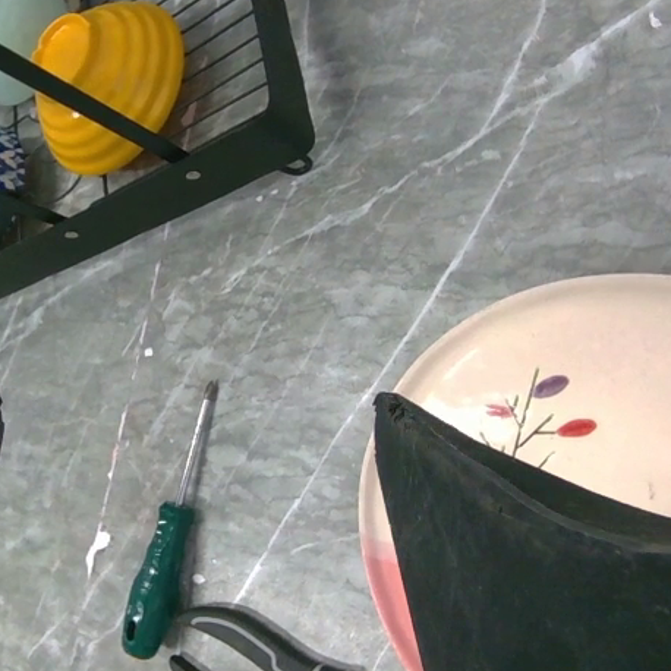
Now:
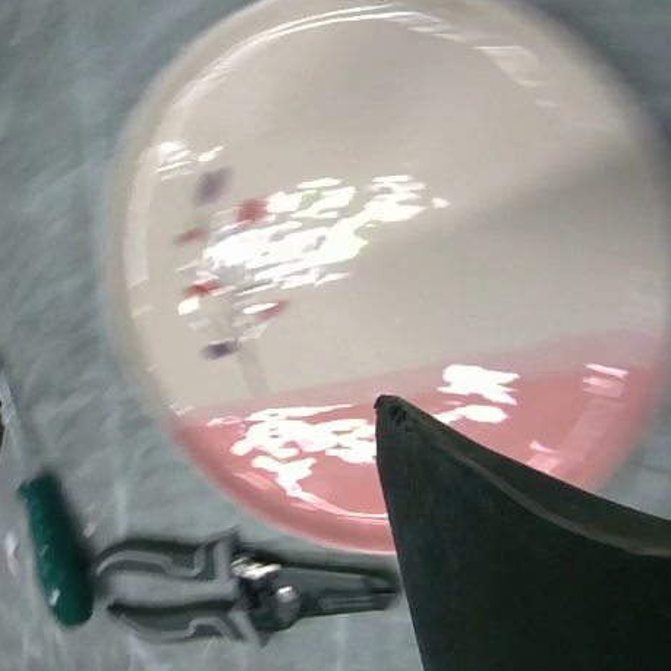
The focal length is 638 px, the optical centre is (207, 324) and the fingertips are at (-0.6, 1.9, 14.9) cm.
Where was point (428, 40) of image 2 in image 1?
out of view
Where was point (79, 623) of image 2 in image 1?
[142, 657]
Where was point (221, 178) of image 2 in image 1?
[561, 383]
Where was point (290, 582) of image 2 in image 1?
out of view
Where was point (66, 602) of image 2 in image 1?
[142, 630]
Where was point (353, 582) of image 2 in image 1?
out of view
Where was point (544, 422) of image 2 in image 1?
out of view
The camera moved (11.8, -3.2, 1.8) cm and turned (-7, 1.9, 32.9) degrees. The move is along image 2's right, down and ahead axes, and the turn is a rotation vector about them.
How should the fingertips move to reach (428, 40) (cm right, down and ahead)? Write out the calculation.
In image 1: out of view, so can't triangulate
Depth by eye ≈ 19.8 cm
Right of the camera = (x − centre x) × depth / focal length = (428 − 207) × 19.8 / 638 = 6.9 cm
Down from the camera = (y − centre y) × depth / focal length = (40 − 324) × 19.8 / 638 = -8.8 cm
From the fingertips = (right, down, depth) − fingertips = (6.9, -8.8, 19.8) − (-0.6, 1.9, 14.9) = (7.5, -10.7, 4.9) cm
Between the fingers? no
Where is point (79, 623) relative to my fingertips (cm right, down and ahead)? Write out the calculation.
In image 1: (142, 657)
Lens distortion: small
Without the rotation = (142, 657) rotated by (7, -1.9, -32.9) degrees = (286, 556)
Parallax in x = 286 − 79 = 207 px
Pixels from centre = 286 − 207 = 79 px
Depth = (focal length × move right − pixels from centre × move ahead) / parallax = (638 × 11.8 − 79 × 1.8) / 207 = (7528.4 − 142.2) / 207 = 7386.2 / 207 = 35.7 cm
Right of the camera ≈ -7.2 cm
Down from the camera ≈ 16.9 cm
From the fingertips = (right, down, depth) − fingertips = (-7.2, 16.9, 35.7) − (-0.6, 1.9, 14.9) = (-6.6, 15.0, 20.8) cm
Between the fingers? no
